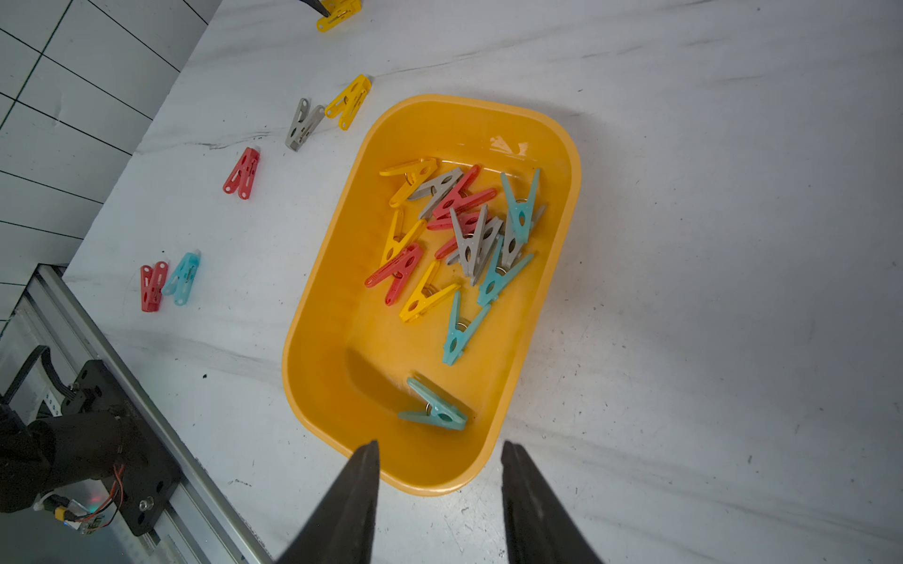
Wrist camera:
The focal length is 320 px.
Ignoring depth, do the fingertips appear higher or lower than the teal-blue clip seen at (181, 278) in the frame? lower
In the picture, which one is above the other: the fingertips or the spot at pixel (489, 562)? the fingertips
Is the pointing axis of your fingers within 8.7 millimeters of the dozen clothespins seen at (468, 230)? no
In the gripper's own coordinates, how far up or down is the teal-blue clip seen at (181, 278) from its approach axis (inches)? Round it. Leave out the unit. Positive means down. 3
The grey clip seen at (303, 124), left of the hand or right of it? left
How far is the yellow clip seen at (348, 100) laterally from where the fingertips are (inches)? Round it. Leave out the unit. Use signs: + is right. -4
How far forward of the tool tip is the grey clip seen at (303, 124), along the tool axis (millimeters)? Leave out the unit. 325
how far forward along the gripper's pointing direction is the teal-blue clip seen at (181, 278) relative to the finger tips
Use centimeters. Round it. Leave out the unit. 26
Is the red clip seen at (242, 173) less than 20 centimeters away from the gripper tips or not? no
